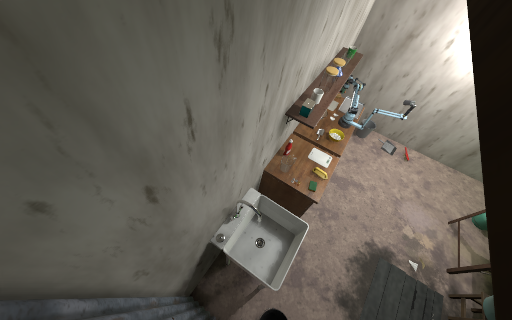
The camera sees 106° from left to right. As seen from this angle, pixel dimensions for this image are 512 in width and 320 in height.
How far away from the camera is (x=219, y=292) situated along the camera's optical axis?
200.5 centimetres

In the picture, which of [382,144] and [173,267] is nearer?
[173,267]

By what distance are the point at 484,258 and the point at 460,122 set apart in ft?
6.03

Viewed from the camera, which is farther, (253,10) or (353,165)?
(353,165)

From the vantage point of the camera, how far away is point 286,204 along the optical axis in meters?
2.10

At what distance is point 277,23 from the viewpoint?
0.70 m

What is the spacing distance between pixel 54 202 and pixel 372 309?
2770mm

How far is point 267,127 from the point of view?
126.3cm

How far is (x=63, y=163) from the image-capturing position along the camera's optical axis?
0.33m

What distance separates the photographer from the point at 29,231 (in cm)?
33.8

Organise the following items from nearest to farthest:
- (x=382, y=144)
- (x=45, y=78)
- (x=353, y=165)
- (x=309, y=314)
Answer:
1. (x=45, y=78)
2. (x=309, y=314)
3. (x=353, y=165)
4. (x=382, y=144)

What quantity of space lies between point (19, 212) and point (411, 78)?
3.83m

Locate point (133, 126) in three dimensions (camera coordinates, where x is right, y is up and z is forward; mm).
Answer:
(-256, 70, 408)

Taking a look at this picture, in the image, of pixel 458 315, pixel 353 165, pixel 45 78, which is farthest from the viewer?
pixel 353 165

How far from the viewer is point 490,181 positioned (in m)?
0.10

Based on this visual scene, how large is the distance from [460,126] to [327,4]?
3.22m

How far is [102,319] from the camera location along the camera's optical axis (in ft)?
1.63

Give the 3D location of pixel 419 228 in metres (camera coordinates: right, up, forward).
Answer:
(2.206, -0.924, 2.637)

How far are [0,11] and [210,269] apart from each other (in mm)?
2343

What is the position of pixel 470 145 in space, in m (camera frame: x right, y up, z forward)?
(3.249, 0.220, 2.961)

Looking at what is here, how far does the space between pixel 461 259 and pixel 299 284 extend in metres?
2.14

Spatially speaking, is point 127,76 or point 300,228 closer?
point 127,76

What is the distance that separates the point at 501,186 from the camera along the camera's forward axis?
9.1 cm
